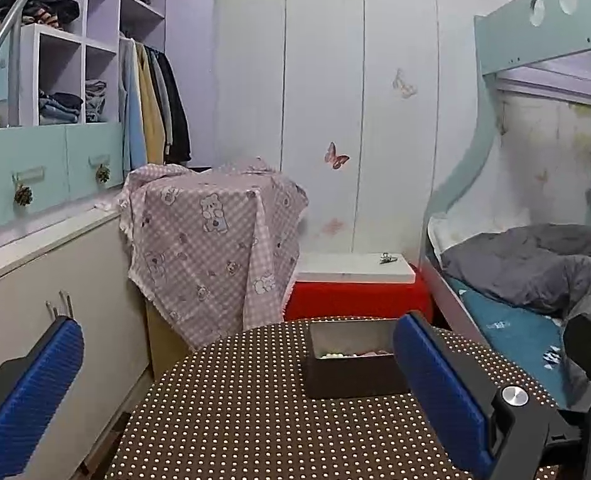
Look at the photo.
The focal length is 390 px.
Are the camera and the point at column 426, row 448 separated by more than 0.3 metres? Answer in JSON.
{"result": true}

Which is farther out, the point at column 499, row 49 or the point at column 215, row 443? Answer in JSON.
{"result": "point at column 499, row 49"}

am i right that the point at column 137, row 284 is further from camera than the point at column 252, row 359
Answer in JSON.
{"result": true}

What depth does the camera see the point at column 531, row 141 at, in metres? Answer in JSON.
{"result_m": 1.83}

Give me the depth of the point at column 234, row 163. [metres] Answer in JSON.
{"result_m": 1.92}

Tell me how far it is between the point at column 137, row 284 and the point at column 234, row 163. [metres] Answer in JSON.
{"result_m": 0.88}

